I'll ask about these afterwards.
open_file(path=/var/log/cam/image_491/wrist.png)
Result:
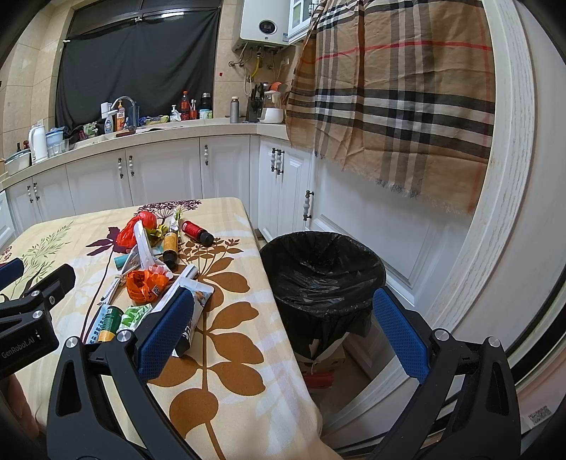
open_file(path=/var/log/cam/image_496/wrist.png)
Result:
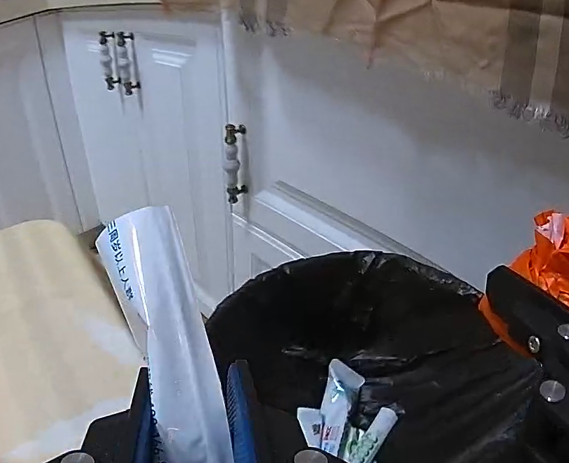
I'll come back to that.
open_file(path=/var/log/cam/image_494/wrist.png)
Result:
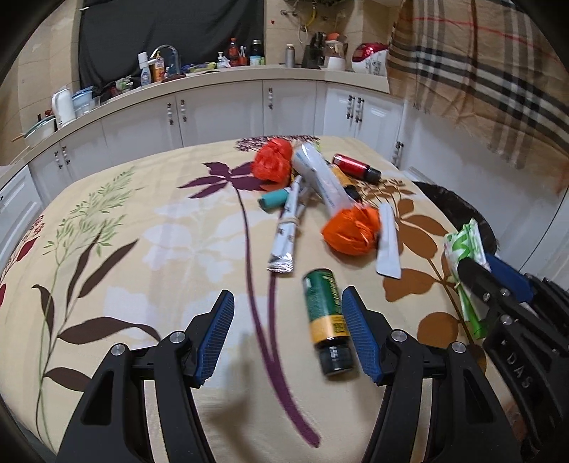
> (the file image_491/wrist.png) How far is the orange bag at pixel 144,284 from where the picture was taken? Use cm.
21.4 centimetres
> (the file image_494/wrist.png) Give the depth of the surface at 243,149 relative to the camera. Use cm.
36.0 centimetres
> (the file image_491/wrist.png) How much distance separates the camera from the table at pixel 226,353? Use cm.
17.7 centimetres
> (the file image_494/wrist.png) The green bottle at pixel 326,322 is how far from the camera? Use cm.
12.1 centimetres
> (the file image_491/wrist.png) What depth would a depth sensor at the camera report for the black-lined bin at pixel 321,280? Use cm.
52.6 centimetres
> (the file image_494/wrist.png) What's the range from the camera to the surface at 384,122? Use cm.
67.3 centimetres
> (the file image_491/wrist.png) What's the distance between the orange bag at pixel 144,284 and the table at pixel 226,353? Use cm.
12.8 centimetres
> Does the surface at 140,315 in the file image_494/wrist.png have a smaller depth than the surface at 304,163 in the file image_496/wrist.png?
yep
